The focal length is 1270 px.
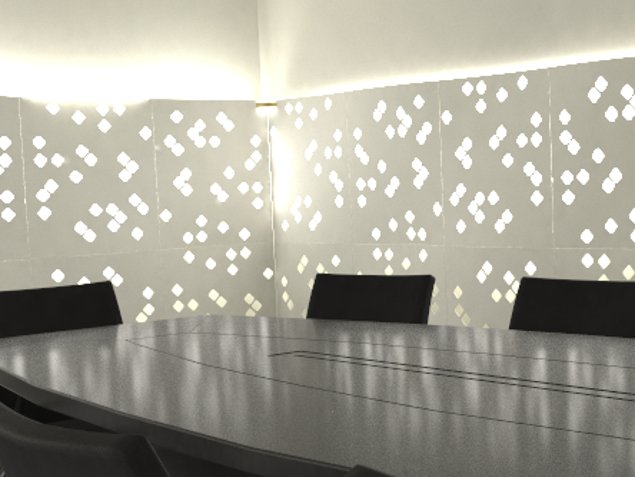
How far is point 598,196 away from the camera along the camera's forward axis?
440cm

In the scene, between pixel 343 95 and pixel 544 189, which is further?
pixel 343 95

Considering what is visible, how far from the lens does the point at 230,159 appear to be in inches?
231

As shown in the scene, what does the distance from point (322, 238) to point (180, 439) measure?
3.71 m

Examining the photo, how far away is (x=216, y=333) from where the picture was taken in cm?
325

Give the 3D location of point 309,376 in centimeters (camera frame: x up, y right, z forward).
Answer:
(-26, -1, 245)

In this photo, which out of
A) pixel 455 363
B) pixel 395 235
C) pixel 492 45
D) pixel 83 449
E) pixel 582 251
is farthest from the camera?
pixel 395 235

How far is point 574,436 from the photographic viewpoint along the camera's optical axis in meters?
1.75

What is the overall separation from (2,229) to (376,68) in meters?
1.67

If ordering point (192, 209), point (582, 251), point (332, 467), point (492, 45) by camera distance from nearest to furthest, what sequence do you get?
point (332, 467) < point (582, 251) < point (492, 45) < point (192, 209)

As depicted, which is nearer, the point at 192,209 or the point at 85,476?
the point at 85,476

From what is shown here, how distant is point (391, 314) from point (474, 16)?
69.1 inches

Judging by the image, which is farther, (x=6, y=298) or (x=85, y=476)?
(x=6, y=298)

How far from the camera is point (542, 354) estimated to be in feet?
8.46

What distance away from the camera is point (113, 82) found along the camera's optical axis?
224 inches

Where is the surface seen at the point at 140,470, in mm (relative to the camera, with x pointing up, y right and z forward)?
(-255, -193, 1412)

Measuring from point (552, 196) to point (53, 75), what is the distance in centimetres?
223

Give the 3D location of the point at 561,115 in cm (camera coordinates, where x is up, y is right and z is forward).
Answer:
(45, 89, 460)

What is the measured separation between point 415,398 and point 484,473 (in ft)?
1.86

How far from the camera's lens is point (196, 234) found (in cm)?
578

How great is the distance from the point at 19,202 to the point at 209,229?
2.95ft

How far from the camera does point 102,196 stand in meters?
5.49

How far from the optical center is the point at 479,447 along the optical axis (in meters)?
1.72
